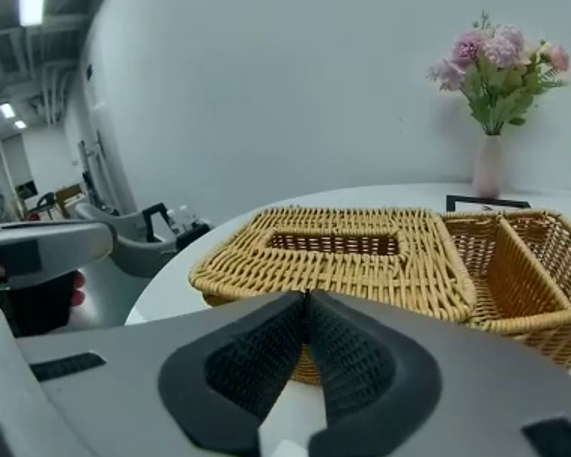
depth of the surface at <341, 80>: 0.483 metres
depth at the surface at <152, 235>: 1.135 metres
nearest to cam (the surface at <401, 343>|the surface at <206, 60>): The surface at <401, 343>
